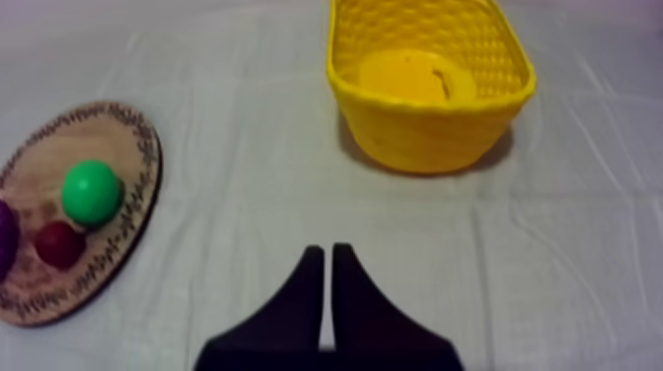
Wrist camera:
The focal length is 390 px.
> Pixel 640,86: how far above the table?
~0.0 cm
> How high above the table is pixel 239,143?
~0.0 cm
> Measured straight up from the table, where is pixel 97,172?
~4.6 cm
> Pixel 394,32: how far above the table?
~3.2 cm
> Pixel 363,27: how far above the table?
~4.9 cm
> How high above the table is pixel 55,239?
~3.9 cm
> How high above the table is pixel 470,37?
~4.9 cm
